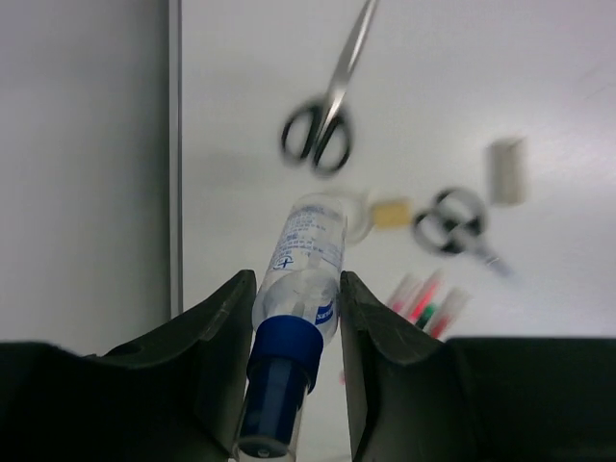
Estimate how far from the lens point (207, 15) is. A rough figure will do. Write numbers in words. thirty-three centimetres
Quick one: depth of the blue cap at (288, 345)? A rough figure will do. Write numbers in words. eleven centimetres
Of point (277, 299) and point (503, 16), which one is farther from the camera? point (503, 16)
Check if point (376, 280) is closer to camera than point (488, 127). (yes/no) no
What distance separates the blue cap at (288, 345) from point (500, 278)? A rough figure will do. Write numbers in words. thirty centimetres
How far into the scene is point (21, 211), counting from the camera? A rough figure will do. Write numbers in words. thirty-one centimetres
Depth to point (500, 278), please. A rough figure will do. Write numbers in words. thirty-five centimetres
